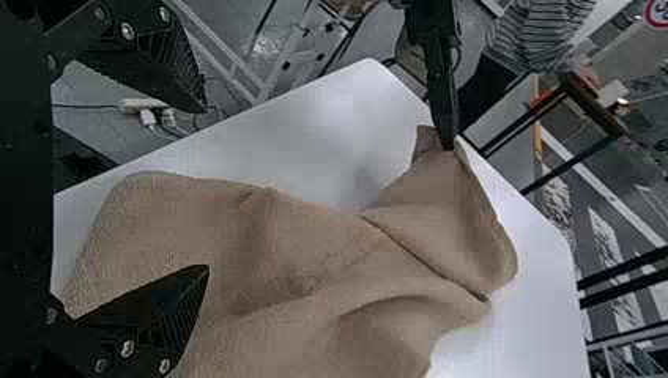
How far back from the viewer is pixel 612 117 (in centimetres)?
145.8

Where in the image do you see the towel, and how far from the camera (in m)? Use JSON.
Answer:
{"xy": [315, 276], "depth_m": 0.311}

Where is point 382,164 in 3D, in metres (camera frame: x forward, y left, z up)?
(0.510, -0.064, 0.034)

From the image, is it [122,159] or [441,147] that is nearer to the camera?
[441,147]

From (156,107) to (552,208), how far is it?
3399 mm

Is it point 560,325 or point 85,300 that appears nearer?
point 85,300

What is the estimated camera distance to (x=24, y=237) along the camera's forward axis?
0.299ft

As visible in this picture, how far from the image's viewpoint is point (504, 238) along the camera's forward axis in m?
0.415

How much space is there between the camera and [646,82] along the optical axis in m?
1.709

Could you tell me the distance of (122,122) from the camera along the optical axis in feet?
4.107

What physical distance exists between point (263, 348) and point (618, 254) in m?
4.422

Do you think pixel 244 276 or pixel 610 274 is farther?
pixel 610 274

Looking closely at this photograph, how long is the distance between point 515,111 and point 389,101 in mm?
4381

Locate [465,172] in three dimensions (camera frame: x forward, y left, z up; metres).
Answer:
(0.426, -0.157, 0.019)

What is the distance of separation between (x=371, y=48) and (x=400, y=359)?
2.956 meters

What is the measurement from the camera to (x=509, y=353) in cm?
41.8

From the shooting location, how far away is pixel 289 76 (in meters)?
1.897

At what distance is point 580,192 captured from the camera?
13.493 feet
